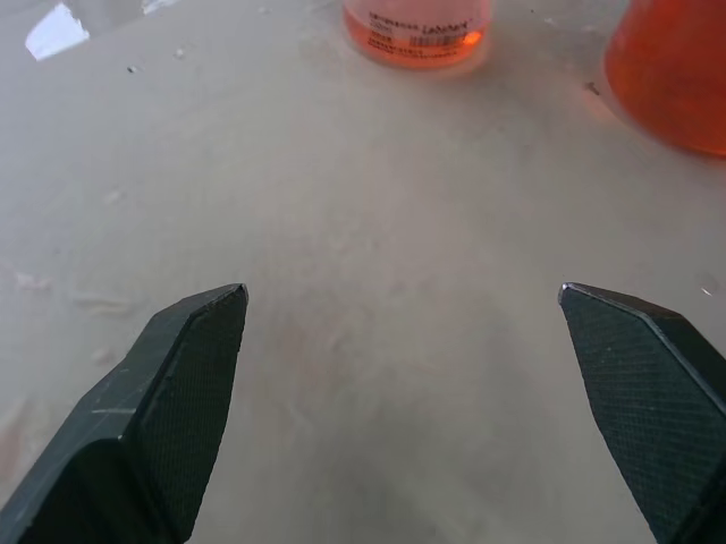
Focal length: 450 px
Query: Find the distance between the point at (389, 296) and the camera. Answer in a sentence.
Result: The point at (389, 296) has a depth from the camera of 14.3 cm.
Query: Tell me the distance from the camera to the point at (229, 253). Answer in a sentence.
Result: The point at (229, 253) sits 14.9 cm from the camera.
Query: Using depth, how far is the point at (389, 296) from the point at (695, 520)? Answer in a sentence.
Result: The 3D distance between the point at (389, 296) and the point at (695, 520) comes to 9.4 cm.
Query: In this picture, how far from the camera is the point at (695, 520)? Answer in a sentence.
Result: The estimated depth of the point at (695, 520) from the camera is 6.0 cm.
